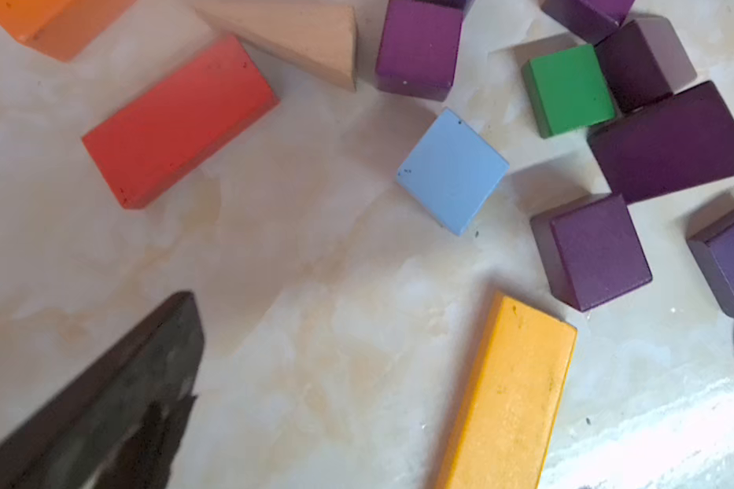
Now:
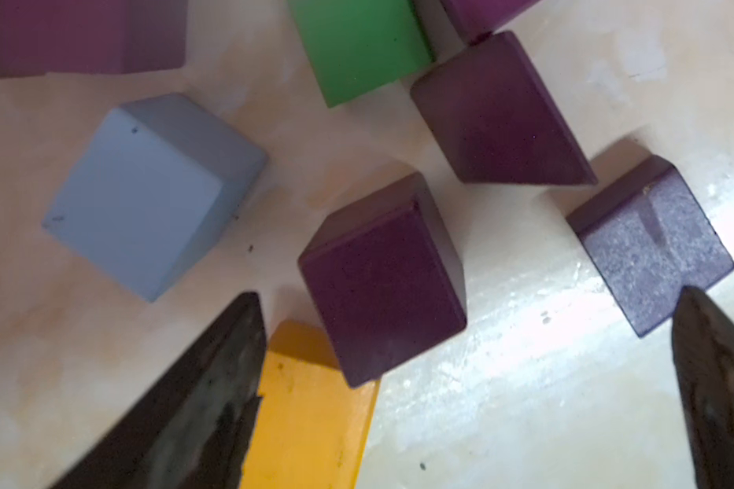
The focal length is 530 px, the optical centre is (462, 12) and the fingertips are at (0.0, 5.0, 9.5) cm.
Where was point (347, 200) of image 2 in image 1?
[545, 208]
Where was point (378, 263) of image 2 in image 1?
[603, 227]
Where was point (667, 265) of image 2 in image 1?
out of view
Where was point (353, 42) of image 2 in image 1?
[568, 98]
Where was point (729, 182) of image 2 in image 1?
out of view
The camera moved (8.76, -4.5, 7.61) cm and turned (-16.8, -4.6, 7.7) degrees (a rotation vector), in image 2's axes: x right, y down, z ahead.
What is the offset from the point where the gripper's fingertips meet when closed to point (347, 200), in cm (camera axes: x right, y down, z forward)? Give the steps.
Same point in image 1: (545, 208)
Lens distortion: small
Corrected for the turn = (545, 208) rotated by (16.8, 4.6, -7.7) degrees = (598, 32)
Disparity in x = 598 - 347 = 251 px
Pixels from centre = 598 - 462 = 136 px
Depth = (focal length × move right - pixels from centre × move ahead) / disparity = (530 × 8.76 - 136 × 7.61) / 251 = (4642.8 - 1034.96) / 251 = 3607.84 / 251 = 14.4 cm
Right of the camera ≈ -3.1 cm
Down from the camera ≈ 4.8 cm
Offset = (right, down, depth) - fingertips = (-3.1, 4.8, 14.4) - (0.0, 5.0, 9.5) = (-3.1, -0.2, 4.9) cm
Between the fingers? no
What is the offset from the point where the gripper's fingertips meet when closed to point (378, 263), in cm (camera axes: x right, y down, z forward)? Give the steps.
Same point in image 1: (603, 227)
Lens distortion: small
Corrected for the turn = (603, 227) rotated by (16.8, 4.6, -7.7) degrees = (655, 42)
Disparity in x = 655 - 378 = 277 px
Pixels from centre = 655 - 462 = 193 px
Depth = (focal length × move right - pixels from centre × move ahead) / disparity = (530 × 8.76 - 193 × 7.61) / 277 = (4642.8 - 1468.73) / 277 = 3174.07 / 277 = 11.5 cm
Right of the camera ≈ -1.8 cm
Down from the camera ≈ 5.1 cm
Offset = (right, down, depth) - fingertips = (-1.8, 5.1, 11.5) - (0.0, 5.0, 9.5) = (-1.8, 0.1, 2.0) cm
Between the fingers? no
